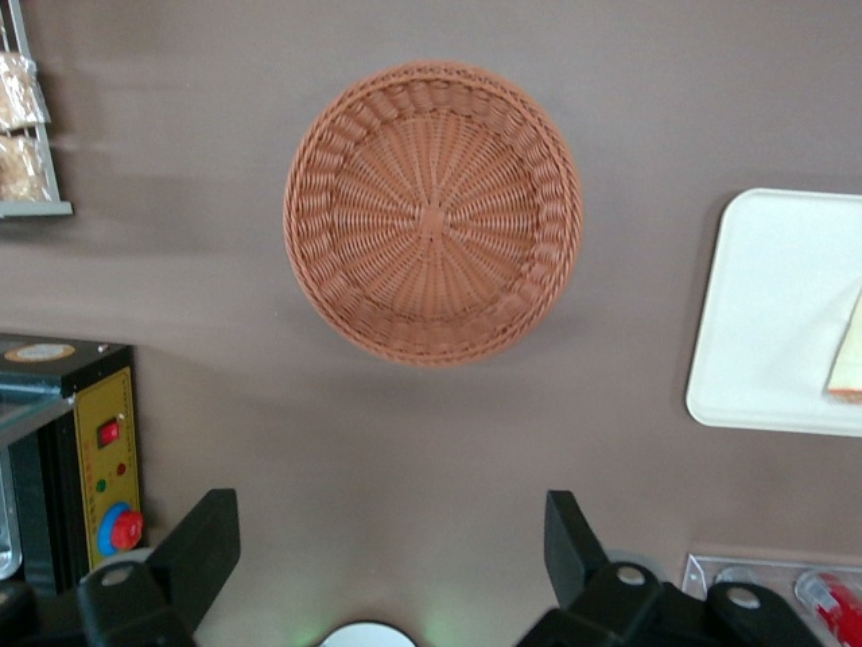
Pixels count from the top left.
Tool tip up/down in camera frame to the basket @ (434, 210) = Up
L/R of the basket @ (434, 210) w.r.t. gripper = Right
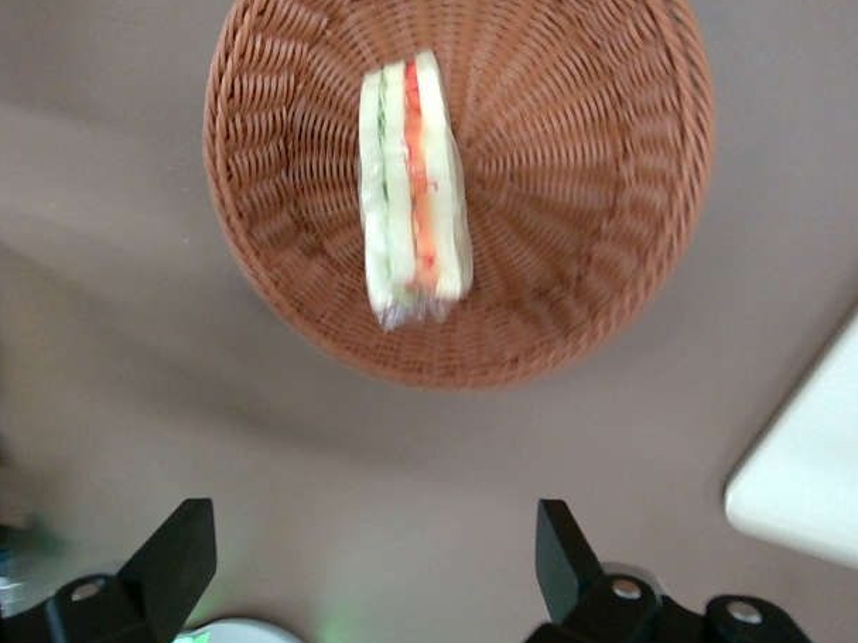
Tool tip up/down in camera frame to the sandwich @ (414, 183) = Up
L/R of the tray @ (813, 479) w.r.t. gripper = Right
